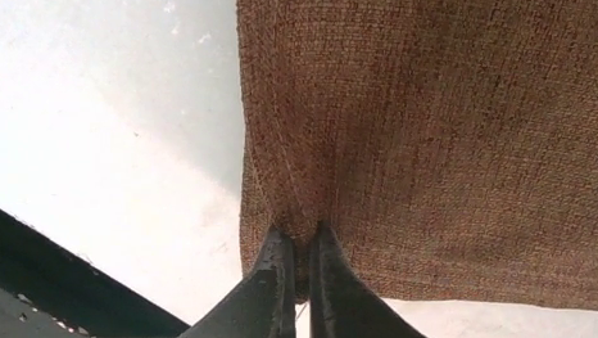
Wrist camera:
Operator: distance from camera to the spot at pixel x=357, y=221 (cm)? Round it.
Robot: Approx. 15 cm.
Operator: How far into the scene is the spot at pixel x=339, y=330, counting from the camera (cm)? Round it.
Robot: Approx. 8 cm.
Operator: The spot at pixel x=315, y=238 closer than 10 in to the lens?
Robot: Yes.
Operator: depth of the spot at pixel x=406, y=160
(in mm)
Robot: Approx. 137 mm.
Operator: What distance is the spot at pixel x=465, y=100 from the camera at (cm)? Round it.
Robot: Approx. 13 cm.
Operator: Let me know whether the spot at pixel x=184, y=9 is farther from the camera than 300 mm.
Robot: No.
